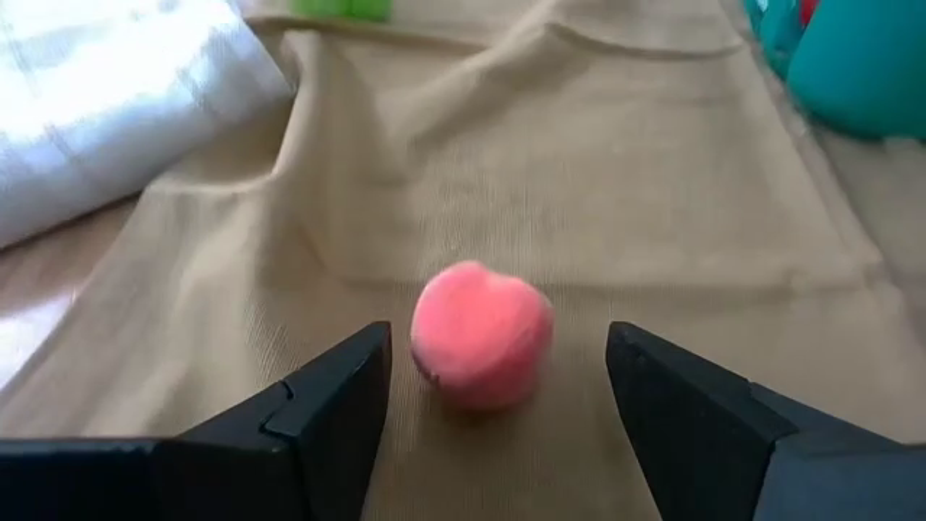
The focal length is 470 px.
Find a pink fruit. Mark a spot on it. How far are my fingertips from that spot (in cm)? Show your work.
Where the fingertips would meet: pixel (509, 346), depth ≈ 11.0 cm
Pink fruit: pixel (481, 336), depth ≈ 9.6 cm
Ahead = object depth - fingertip depth = 9.6 - 11.0 = -1.4 cm
Right of the fingertips ≈ -0.7 cm
Down from the fingertips ≈ -0.4 cm
Distance = √(ahead² + right² + down²) = √((-1.4)² + (-0.7)² + (-0.4)²) = 1.6 cm
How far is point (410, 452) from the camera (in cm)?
10.6
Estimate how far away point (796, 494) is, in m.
0.055
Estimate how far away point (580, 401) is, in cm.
11.2
